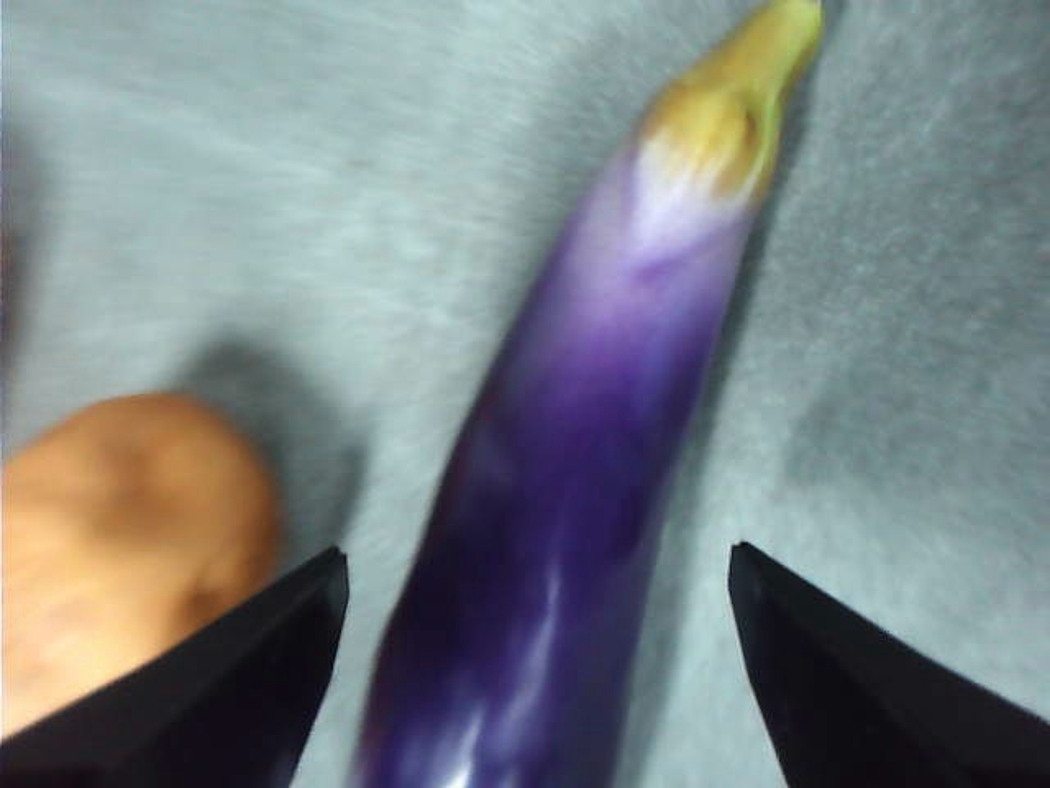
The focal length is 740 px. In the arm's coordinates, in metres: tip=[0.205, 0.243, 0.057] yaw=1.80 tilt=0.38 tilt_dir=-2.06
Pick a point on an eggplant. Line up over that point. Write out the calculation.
Eggplant: at (575, 476)
Spot straight below the gripper: (544, 569)
Offset right in the image ≈ 0.007 m
Offset up in the image ≈ 0.019 m
Image right, in the arm's axes = (cos(yaw), sin(yaw)) = (cos(1.80), sin(1.80)) = (-0.227, 0.974)
Image up, in the arm's axes = (-sin(yaw), cos(yaw)) = (-0.974, -0.227)
Move = offset right × image right + offset up × image up = 0.007 × (-0.227, 0.974) + 0.019 × (-0.974, -0.227) = (-0.020, 0.003) m
Goal = tip + move = (0.205, 0.243) + (-0.020, 0.003) = (0.185, 0.246) m
Length of the move = √((-0.020)² + 0.003²) = 0.02022 m
Lined up before moving (within 0.02 m)? 0.02022 ≥ 0.02, so no
